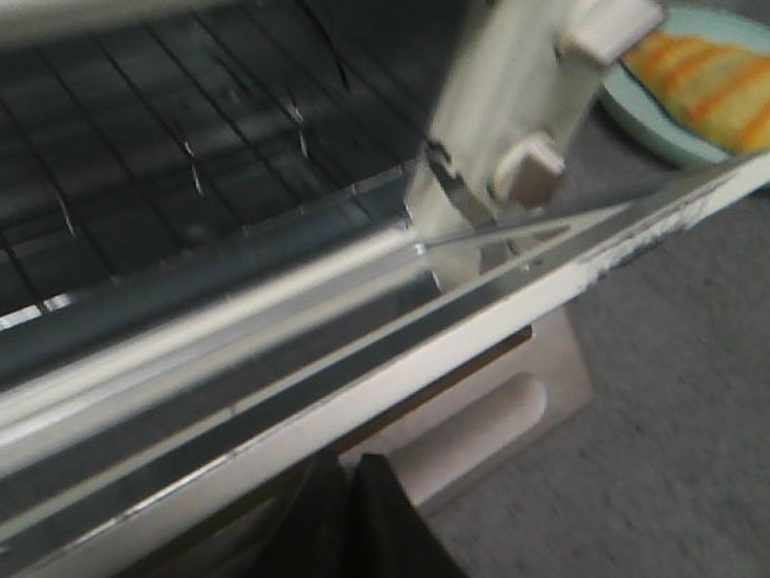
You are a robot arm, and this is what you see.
1. Fingertips to the pale blue plate at 629,102: how far? No need to be exact. Don't use digits.
three hundred ninety-two millimetres
2. Distance and direction, both horizontal and vertical, from the gripper's aim to the bread at 729,92? No need to be exact. Don't use digits.
two hundred forty-three millimetres to the right; forty-six millimetres up
3. how far till the fingertips are even with the bread at 729,92
No need to be exact. Don't use digits.
three hundred fifty-four millimetres
